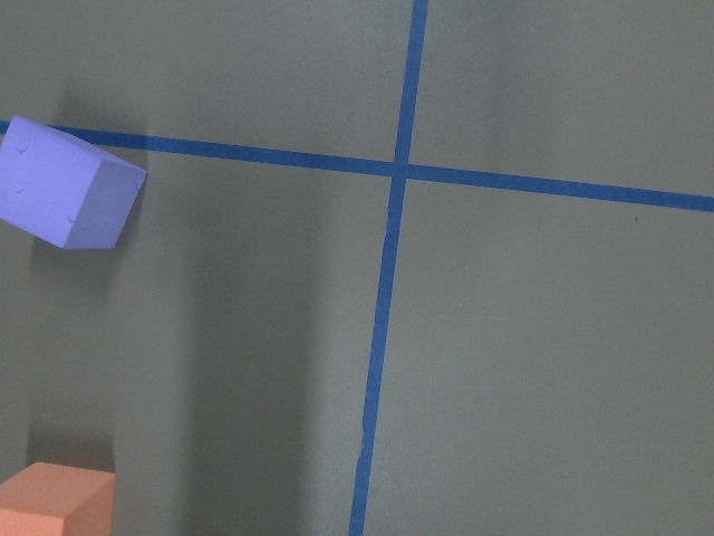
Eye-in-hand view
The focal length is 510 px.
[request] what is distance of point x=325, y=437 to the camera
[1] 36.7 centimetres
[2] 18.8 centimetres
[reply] 1
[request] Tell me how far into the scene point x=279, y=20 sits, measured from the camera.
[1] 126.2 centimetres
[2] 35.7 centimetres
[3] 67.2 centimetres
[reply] 2
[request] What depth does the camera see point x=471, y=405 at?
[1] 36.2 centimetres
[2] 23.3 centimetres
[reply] 1
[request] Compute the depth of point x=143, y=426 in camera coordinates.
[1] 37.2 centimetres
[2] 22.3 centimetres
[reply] 1
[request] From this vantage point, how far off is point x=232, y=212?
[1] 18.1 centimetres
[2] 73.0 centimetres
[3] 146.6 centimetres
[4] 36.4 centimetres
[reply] 4
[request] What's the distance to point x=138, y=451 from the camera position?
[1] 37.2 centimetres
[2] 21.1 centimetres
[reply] 1
